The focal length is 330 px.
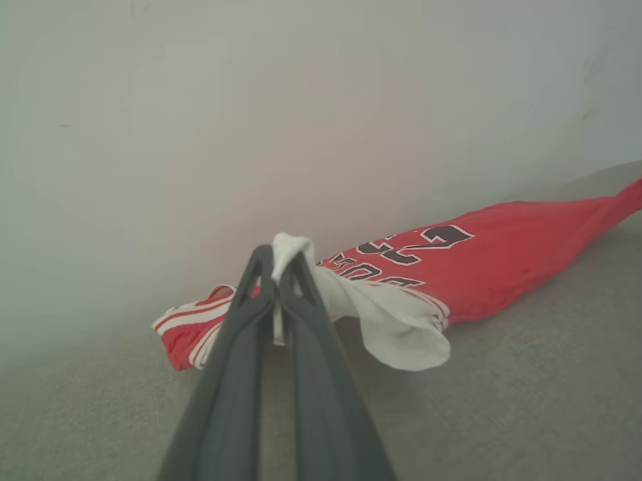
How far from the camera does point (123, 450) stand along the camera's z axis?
18.7 centimetres

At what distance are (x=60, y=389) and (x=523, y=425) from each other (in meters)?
0.31

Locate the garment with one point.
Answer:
(487, 266)

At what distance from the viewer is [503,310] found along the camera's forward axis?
25.6cm

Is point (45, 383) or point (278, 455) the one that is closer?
point (278, 455)

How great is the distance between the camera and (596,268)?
0.29 meters

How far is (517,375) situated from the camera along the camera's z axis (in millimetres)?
209

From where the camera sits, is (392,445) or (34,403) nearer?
(392,445)

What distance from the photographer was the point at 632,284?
0.27 metres

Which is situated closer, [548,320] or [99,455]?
[99,455]

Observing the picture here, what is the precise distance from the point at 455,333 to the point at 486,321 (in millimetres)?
26

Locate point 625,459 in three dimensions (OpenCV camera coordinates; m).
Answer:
(0.149, 0.107, 0.165)

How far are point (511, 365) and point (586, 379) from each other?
40 mm

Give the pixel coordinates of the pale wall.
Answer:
(199,133)

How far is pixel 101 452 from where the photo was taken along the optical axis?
18.7cm

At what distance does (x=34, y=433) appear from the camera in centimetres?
20.0

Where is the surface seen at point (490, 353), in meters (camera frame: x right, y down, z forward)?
(0.110, 0.073, 0.224)

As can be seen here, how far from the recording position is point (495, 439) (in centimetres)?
17.8

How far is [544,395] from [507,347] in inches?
1.41
